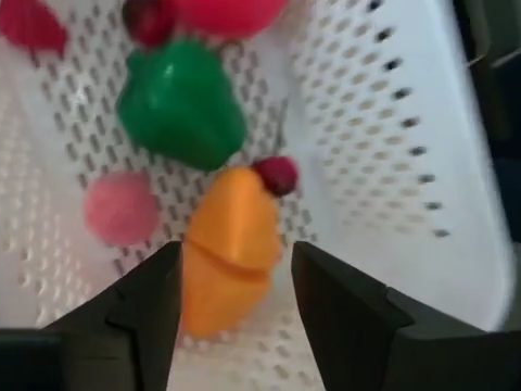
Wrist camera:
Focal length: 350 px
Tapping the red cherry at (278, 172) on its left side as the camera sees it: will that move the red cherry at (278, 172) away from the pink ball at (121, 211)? Yes.
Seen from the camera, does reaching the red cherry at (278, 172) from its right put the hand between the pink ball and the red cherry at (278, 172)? No.
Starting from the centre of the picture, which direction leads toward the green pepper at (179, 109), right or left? Left.
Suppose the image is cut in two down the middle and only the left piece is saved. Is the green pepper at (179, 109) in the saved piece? Yes.
